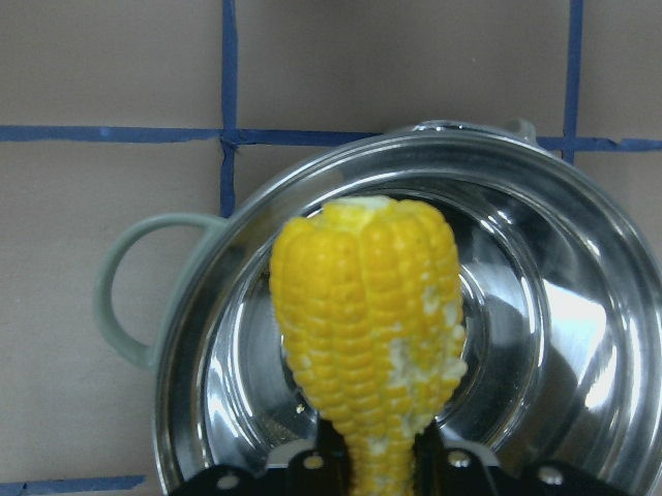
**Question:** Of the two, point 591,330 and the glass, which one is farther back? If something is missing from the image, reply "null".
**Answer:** null

